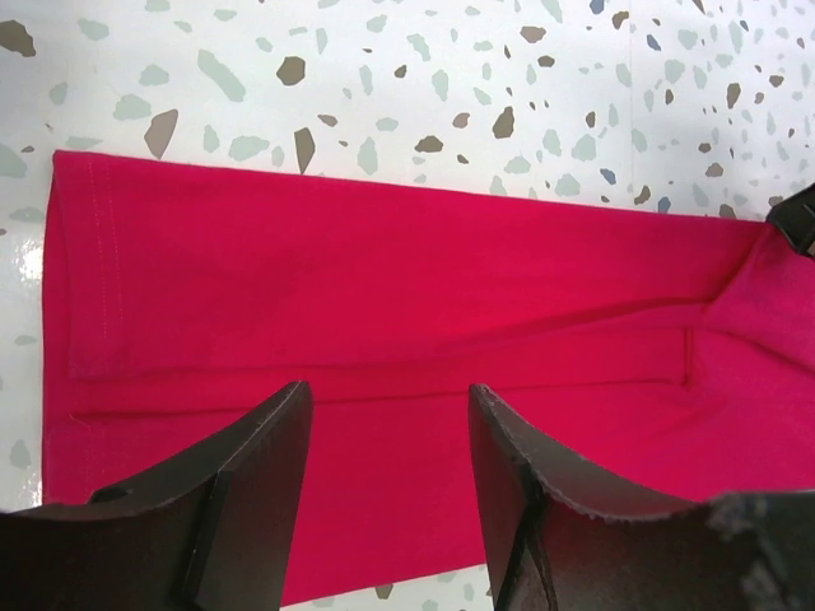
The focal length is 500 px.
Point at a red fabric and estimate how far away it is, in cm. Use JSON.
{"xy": [650, 337], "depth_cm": 37.0}
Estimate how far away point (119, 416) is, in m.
0.247
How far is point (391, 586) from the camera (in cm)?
29.7
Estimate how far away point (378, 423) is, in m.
0.296
